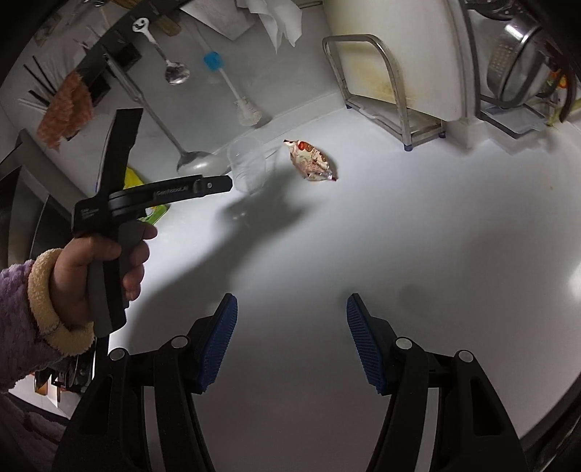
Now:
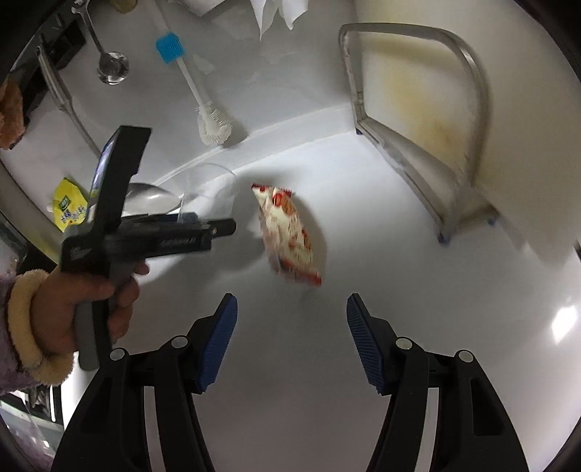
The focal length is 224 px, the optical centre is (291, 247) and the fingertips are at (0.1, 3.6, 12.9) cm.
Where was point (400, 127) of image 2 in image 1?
[368, 93]
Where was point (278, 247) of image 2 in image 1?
[306, 167]
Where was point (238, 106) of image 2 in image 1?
[264, 99]
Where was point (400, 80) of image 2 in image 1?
[361, 66]
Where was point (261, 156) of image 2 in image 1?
[283, 131]
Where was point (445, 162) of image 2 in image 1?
[391, 101]
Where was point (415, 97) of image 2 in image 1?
[370, 74]
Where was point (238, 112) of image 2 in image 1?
[264, 103]
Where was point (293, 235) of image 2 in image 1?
[314, 158]
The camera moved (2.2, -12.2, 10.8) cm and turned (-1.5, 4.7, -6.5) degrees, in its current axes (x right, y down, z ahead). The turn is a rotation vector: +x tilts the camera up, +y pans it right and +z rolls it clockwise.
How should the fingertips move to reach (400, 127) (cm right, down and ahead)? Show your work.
In image 1: (368, 93)
Lens distortion: too large to triangulate
Estimated depth ≈ 17.8 cm
Right of the camera ≈ 10.7 cm
Down from the camera ≈ -11.8 cm
From the fingertips = (right, down, depth) - fingertips = (10.7, -11.8, 17.8) - (0.1, 3.6, 12.9) = (10.6, -15.4, 4.9) cm
Between the fingers? no
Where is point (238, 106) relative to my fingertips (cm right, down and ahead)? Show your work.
In image 1: (264, 99)
Lens distortion: too large to triangulate
Estimated depth ≈ 25.1 cm
Right of the camera ≈ -7.2 cm
Down from the camera ≈ -19.0 cm
From the fingertips = (right, down, depth) - fingertips = (-7.2, -19.0, 25.1) - (0.1, 3.6, 12.9) = (-7.3, -22.6, 12.2) cm
Between the fingers? no
